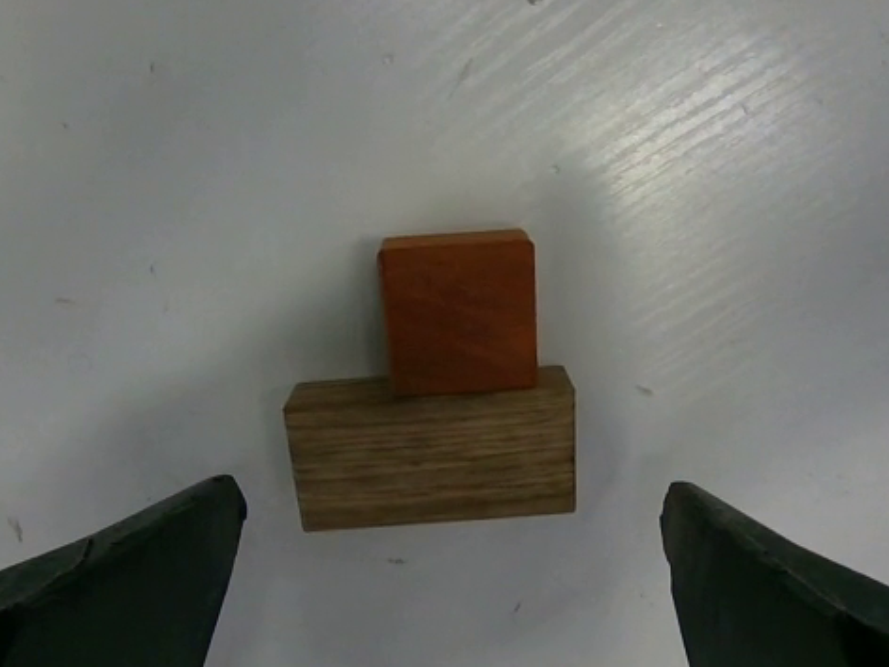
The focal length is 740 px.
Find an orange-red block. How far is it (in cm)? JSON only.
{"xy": [460, 309], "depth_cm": 14.4}
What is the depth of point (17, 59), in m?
0.14
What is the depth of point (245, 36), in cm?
13.5
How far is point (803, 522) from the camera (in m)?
0.18
